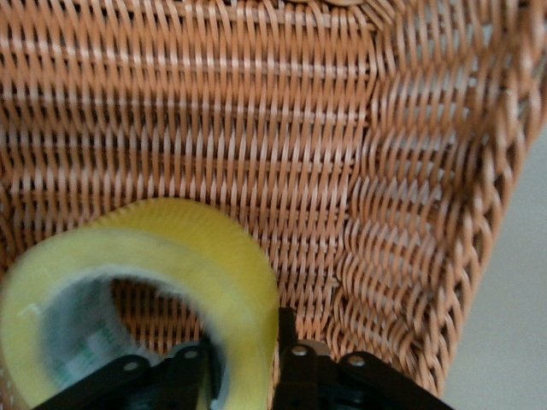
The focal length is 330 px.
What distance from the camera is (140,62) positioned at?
144mm

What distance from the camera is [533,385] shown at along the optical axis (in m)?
0.225

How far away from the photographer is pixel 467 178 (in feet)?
0.391

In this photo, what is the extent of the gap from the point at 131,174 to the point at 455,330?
0.160 meters

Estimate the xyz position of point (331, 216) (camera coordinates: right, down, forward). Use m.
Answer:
(0.029, 0.005, 0.171)

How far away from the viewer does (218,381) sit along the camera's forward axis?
0.391ft

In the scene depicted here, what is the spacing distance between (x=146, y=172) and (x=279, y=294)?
96 mm

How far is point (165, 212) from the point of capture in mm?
131

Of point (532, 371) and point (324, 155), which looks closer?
point (324, 155)

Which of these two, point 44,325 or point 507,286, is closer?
point 44,325

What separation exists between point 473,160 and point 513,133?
0.047 ft

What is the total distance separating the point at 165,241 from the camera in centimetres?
10.7

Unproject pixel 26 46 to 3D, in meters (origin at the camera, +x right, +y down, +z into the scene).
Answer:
(-0.105, -0.068, 0.139)

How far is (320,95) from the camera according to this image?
0.501 feet

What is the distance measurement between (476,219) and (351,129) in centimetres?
6.8

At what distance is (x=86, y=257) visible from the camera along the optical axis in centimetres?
10.6

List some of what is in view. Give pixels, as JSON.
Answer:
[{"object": "tape", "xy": [146, 283]}]

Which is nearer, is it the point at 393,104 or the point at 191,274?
the point at 191,274
